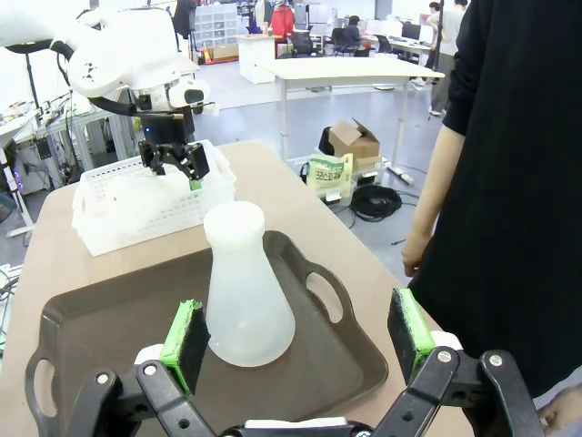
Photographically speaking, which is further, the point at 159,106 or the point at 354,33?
the point at 354,33

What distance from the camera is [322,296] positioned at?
420 mm

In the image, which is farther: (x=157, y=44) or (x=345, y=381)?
(x=157, y=44)

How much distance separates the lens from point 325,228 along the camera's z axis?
1.782 ft

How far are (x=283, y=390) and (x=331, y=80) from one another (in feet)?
5.633

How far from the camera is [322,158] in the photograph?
192.8 cm

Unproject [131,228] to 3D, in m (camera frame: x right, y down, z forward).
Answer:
(-0.262, 0.001, 0.497)

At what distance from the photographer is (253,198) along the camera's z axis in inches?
24.61

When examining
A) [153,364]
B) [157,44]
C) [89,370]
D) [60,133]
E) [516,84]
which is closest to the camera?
[153,364]

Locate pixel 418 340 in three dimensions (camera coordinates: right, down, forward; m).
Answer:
(0.041, 0.037, 0.097)

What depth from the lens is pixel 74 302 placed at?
0.391 meters

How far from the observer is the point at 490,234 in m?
0.365

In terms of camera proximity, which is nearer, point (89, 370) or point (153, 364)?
point (153, 364)

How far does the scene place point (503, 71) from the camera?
0.294 meters

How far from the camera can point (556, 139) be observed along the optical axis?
0.811 ft

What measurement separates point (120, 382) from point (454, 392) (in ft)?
0.328

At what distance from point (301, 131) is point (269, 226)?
2.924m

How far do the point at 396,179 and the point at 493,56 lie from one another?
2.270m

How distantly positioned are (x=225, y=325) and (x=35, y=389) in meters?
0.278

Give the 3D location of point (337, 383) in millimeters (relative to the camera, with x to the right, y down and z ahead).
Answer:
(49, 166, 324)

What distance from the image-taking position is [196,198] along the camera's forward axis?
1.706 feet

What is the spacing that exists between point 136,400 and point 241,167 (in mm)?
677

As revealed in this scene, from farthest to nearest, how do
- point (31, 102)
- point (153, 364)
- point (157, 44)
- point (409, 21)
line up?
point (409, 21)
point (31, 102)
point (157, 44)
point (153, 364)
